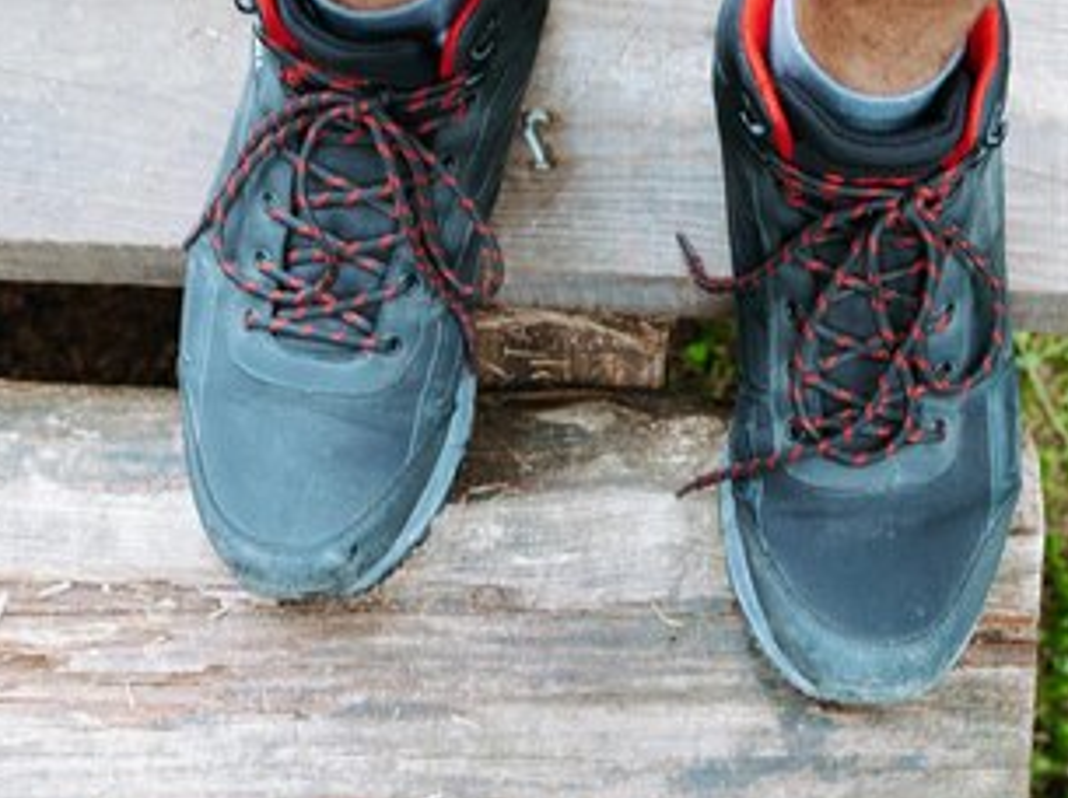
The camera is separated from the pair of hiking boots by 1.148 metres.
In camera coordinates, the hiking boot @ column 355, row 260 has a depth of 1.143 metres.
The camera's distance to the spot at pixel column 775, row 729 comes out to 1.143 metres.
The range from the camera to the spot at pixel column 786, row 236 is 1.137 metres.
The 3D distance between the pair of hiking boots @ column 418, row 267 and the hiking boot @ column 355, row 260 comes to 0.024 metres.
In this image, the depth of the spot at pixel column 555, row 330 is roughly 1.234 metres.
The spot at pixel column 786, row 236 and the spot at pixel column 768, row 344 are 0.044 metres apart.
